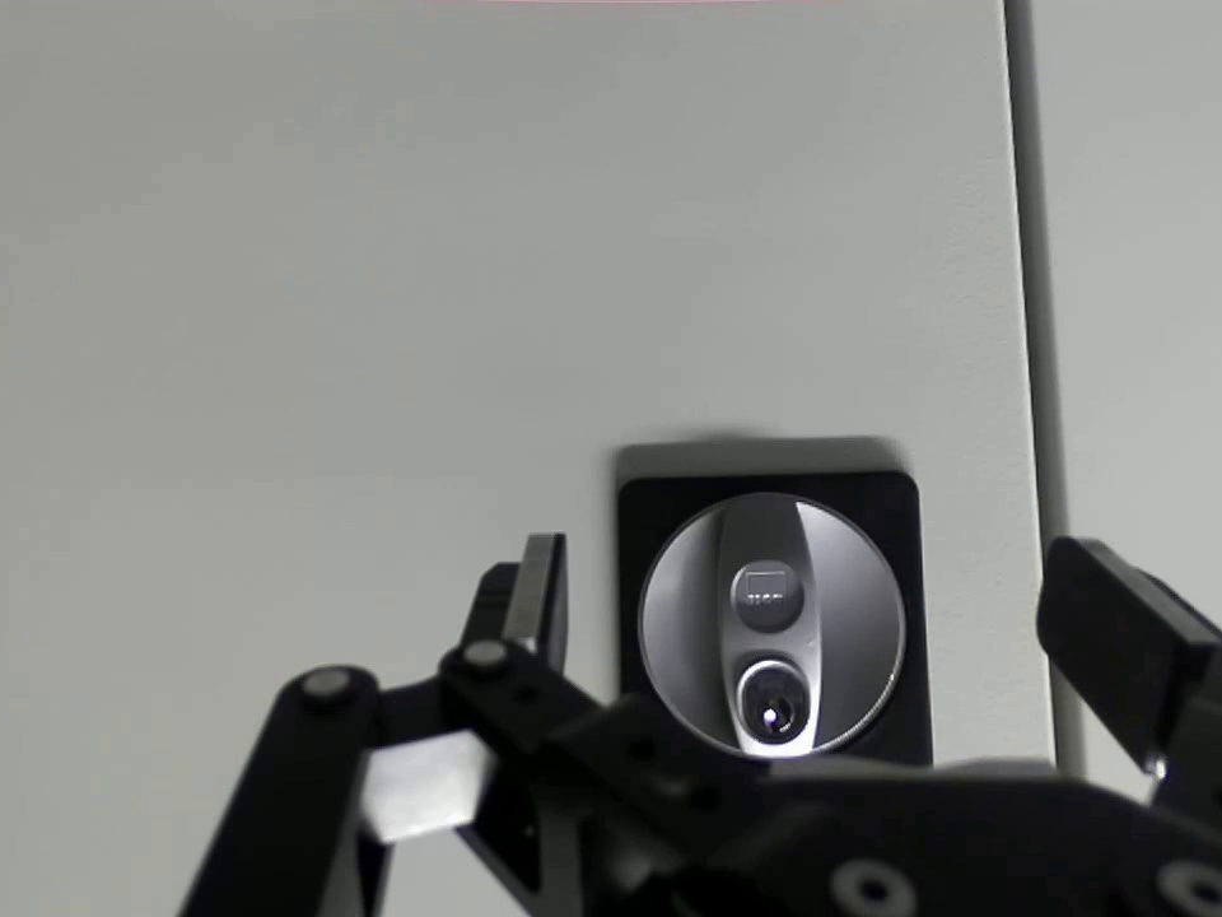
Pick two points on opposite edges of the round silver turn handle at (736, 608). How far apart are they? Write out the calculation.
Actual size ≈ 7.4 cm
Endpoints: (651, 566), (893, 686)
Size in pixels = sqrt((893 - 651)^2 + (686 - 566)^2) = 270 px
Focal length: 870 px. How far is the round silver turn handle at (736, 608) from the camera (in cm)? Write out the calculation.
Depth = focal length * actual size / size in pixels = 870 * 7.4 / 270 = 23.8 cm
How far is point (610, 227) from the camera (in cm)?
26.9
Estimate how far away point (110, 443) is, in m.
0.284
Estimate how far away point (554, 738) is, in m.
0.095
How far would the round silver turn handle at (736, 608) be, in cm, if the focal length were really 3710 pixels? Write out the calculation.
Depth = focal length * actual size / size in pixels = 3710 * 7.4 / 270 = 101.7 cm
